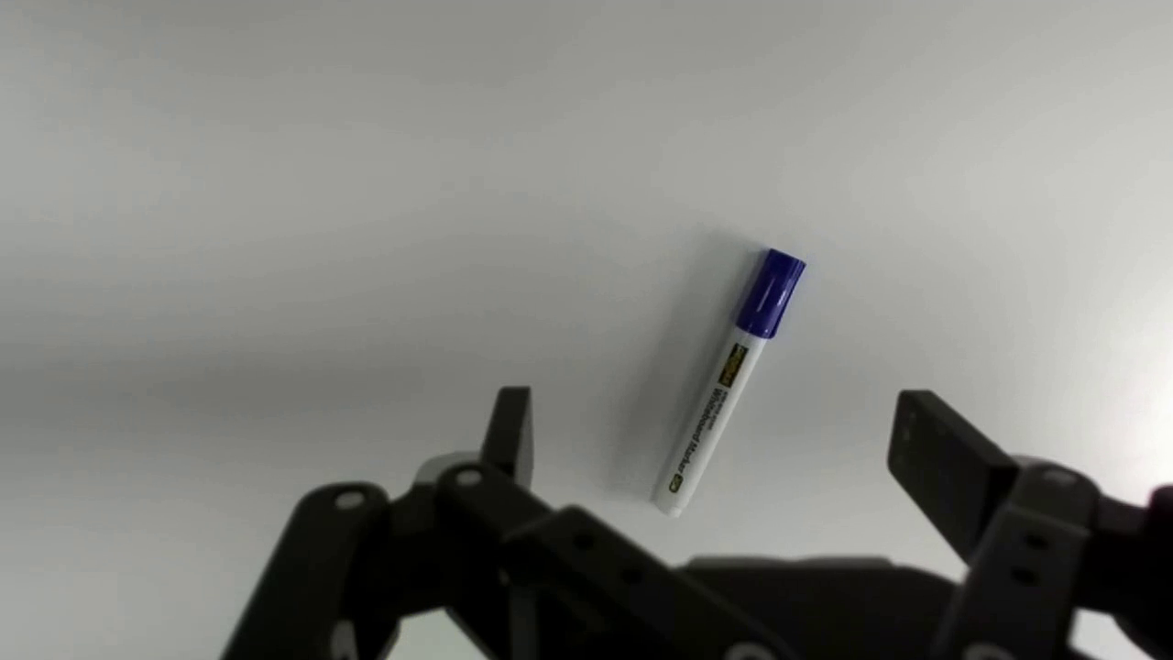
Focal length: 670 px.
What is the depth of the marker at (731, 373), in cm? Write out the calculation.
Real size ≈ 13.2 cm
Edge pixels: (664, 512), (789, 255)
Size in pixels = √((789 - 664)² + (512 - 255)²) = 286 px
Distance = focal length · real size / size in pixels = 670 · 13.2 / 286 = 30.9 cm
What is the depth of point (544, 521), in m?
0.097
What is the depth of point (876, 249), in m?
0.310
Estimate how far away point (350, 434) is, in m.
0.295
